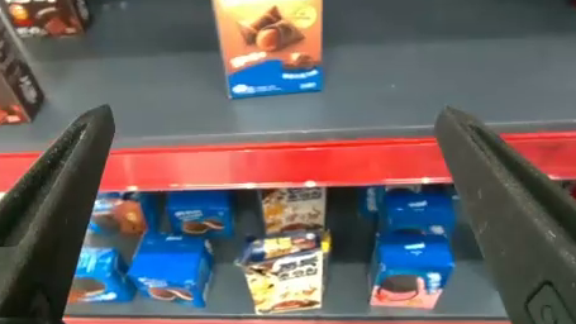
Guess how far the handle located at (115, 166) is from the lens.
Not in the image
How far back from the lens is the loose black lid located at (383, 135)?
Not in the image
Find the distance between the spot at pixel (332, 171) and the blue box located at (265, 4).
5.8 inches
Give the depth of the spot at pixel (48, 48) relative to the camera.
18.4 inches
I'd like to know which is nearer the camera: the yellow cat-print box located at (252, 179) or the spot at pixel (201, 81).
No yellow cat-print box visible
